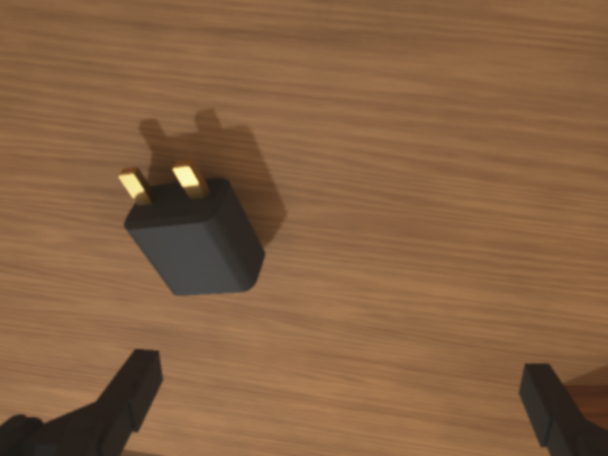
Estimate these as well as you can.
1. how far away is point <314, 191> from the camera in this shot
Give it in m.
0.199 m, roughly.
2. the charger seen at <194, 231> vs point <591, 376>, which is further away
It would be point <591, 376>.
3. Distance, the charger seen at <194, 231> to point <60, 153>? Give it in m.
Roughly 0.065 m in a straight line.
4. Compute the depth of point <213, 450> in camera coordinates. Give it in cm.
The camera is 39.7 cm from point <213, 450>.
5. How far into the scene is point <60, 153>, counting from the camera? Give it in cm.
That's 21.0 cm.
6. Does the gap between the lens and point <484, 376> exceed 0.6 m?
No.
